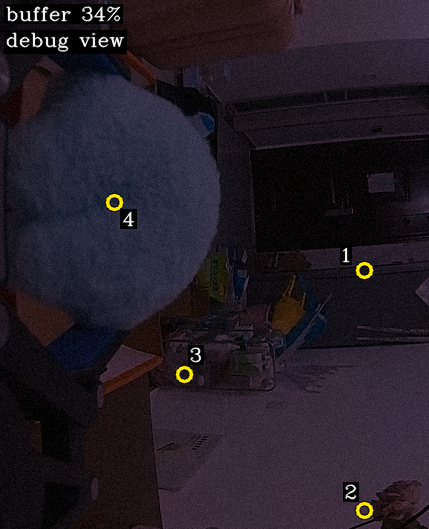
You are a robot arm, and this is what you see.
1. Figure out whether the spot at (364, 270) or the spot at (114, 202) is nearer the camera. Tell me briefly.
The nearer one is the spot at (114, 202).
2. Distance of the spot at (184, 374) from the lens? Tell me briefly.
2.11 metres, roughly.
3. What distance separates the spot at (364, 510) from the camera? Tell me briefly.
0.88 metres or so.
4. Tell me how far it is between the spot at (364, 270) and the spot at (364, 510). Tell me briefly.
Close to 2.16 metres.
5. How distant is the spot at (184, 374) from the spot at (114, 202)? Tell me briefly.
About 2.08 metres, straight-line.
